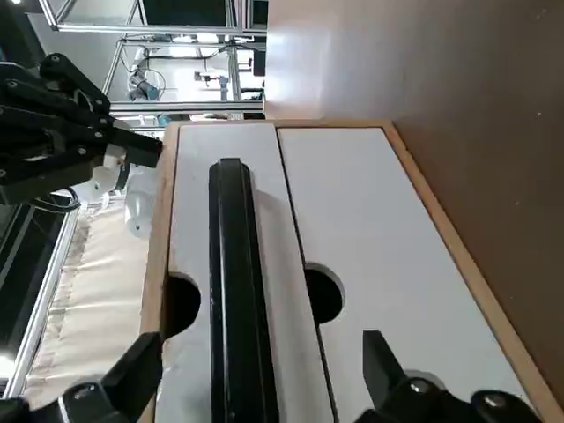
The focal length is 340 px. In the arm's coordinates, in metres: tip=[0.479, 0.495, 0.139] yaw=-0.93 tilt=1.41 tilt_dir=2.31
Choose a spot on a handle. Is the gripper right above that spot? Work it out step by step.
Handle: pixel (239, 291)
Where the gripper would land: (264, 332)
Gap right in the picture ≈ -0.014 m
Gap up in the picture ≈ 0.015 m
Picture right, in the arm's axes = (cos(yaw), sin(yaw)) = (cos(-0.93), sin(-0.93)) = (0.598, -0.802)
Picture up, in the arm's axes = (-sin(yaw), cos(yaw)) = (0.802, 0.598)
Move = gap right * picture right + gap up * picture up = -0.014 * (0.598, -0.802) + 0.015 * (0.802, 0.598) = (0.004, 0.020) m
Goal = tip + move = (0.479, 0.495) + (0.004, 0.020) = (0.483, 0.515) m
Length of the move = sqrt(0.004^2 + 0.020^2) = 0.02040 m
Lined up (within 0.02 m)? 0.02040 >= 0.02, so no
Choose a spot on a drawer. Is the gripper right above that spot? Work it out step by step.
Drawer: pixel (194, 239)
Where the gripper would land: (264, 332)
Gap right in the picture ≈ -0.076 m
Gap up in the picture ≈ 0.024 m
Picture right, in the arm's axes = (cos(yaw), sin(yaw)) = (cos(-0.93), sin(-0.93)) = (0.598, -0.802)
Picture up, in the arm's axes = (-sin(yaw), cos(yaw)) = (0.802, 0.598)
Move = gap right * picture right + gap up * picture up = -0.076 * (0.598, -0.802) + 0.024 * (0.802, 0.598) = (-0.026, 0.075) m
Goal = tip + move = (0.479, 0.495) + (-0.026, 0.075) = (0.453, 0.570) m
Length of the move = sqrt((-0.026)^2 + 0.075^2) = 0.079 m
Lined up (within 0.02 m)? 0.079 >= 0.02, so no
